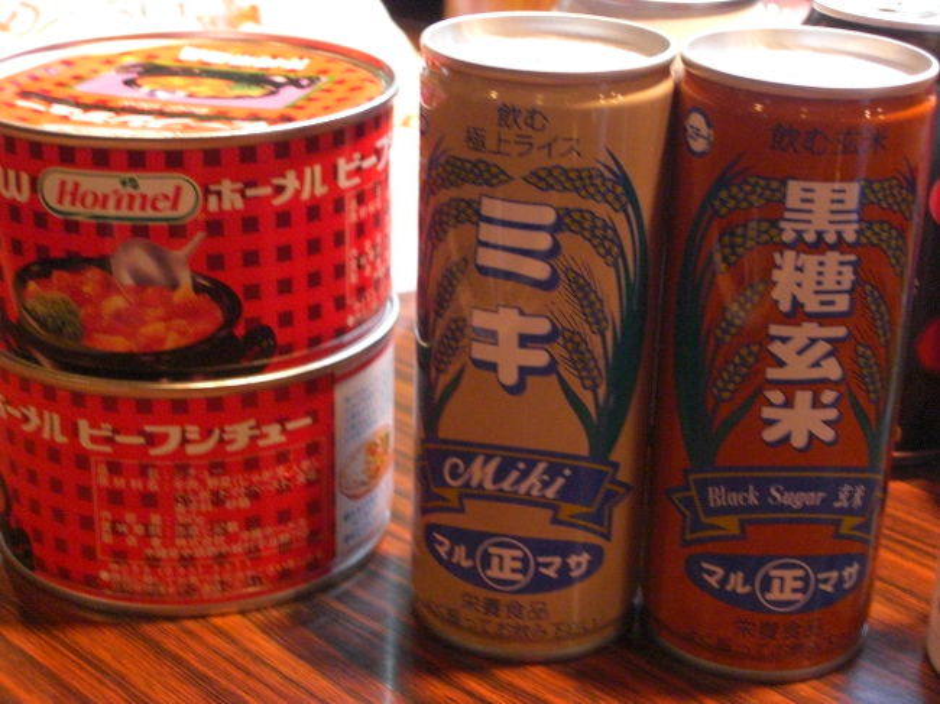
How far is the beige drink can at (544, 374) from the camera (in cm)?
40.6
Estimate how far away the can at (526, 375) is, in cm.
40.6
